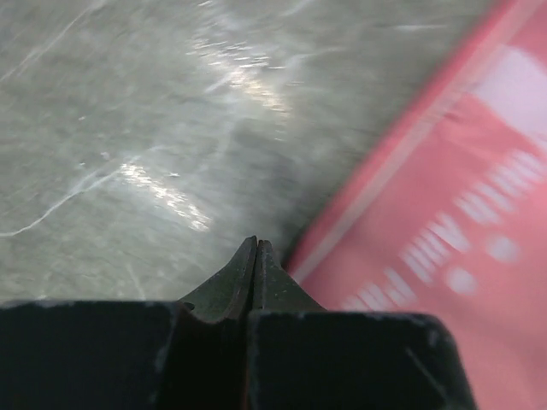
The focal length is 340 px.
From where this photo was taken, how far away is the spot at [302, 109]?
178 mm.
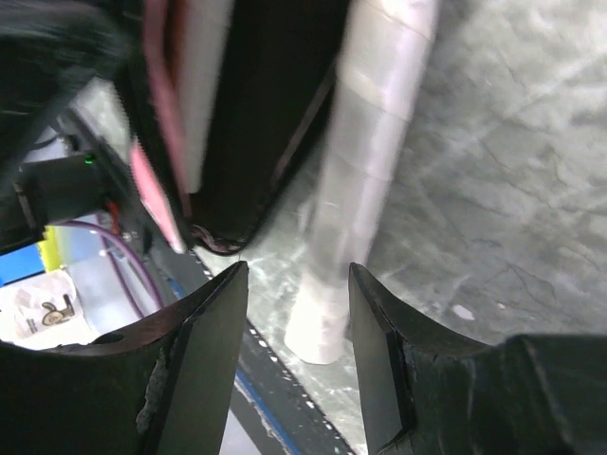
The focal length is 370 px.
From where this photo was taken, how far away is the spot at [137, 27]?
96 mm.
